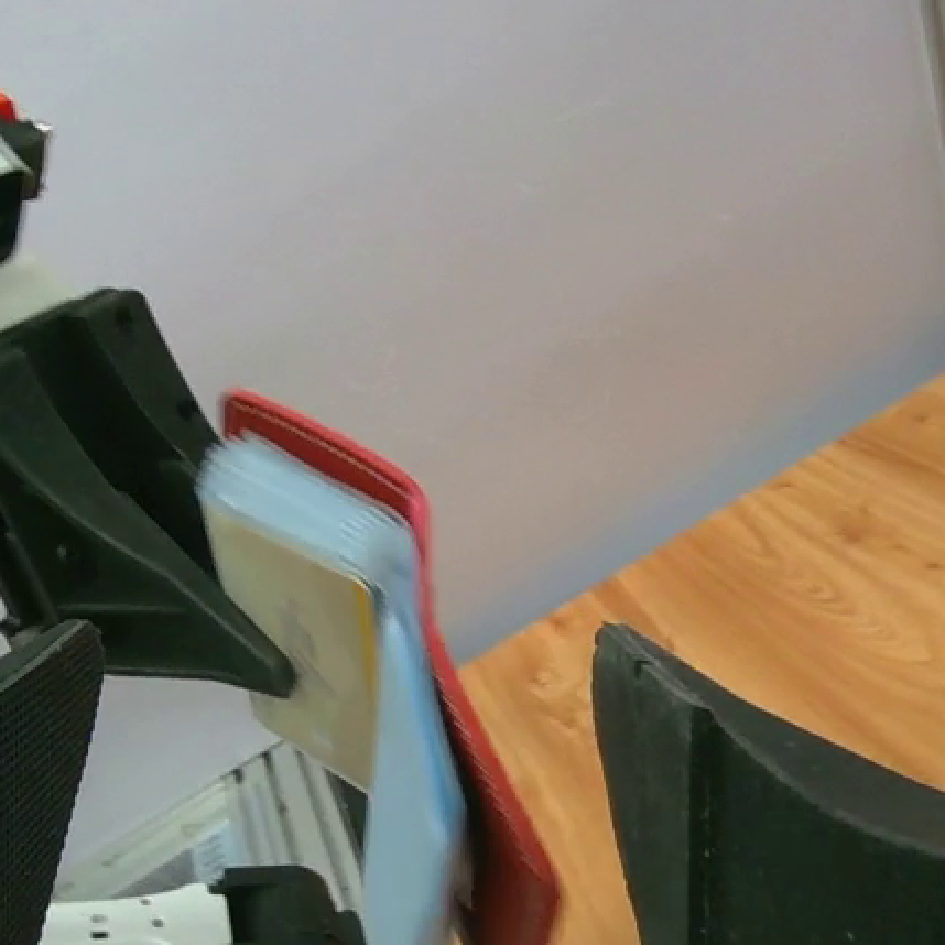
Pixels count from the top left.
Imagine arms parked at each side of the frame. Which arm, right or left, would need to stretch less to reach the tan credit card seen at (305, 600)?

left

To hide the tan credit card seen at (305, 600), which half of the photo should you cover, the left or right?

left

